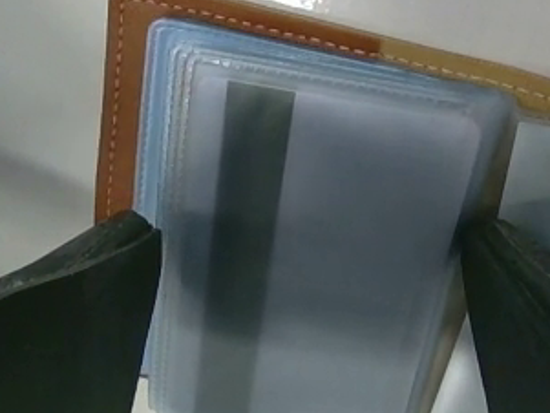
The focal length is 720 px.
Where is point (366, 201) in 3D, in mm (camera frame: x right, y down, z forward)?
(19, -1, 143)

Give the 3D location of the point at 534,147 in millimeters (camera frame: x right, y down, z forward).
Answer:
(50, -11, 133)

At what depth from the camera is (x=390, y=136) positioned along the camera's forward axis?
13.5 centimetres

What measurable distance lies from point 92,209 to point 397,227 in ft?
0.265

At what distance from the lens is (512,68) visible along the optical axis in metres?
0.138

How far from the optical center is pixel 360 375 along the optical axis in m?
0.163

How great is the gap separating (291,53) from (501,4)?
0.042 m

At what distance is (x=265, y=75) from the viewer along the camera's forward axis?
0.447 ft

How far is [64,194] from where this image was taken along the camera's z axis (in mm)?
184

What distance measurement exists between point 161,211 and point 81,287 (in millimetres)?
51

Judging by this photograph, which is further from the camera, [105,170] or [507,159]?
[105,170]

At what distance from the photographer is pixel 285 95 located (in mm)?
136

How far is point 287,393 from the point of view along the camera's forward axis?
0.169 metres

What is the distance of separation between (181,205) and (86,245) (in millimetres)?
32

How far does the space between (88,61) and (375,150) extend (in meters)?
0.072

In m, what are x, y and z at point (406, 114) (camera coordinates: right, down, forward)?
(0.025, -0.017, 0.133)

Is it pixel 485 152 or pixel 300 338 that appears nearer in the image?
pixel 485 152

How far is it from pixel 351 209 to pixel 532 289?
47mm

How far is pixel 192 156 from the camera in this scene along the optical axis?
0.146 m

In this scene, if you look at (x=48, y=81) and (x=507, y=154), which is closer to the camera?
(x=507, y=154)

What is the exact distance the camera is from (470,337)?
0.158 m
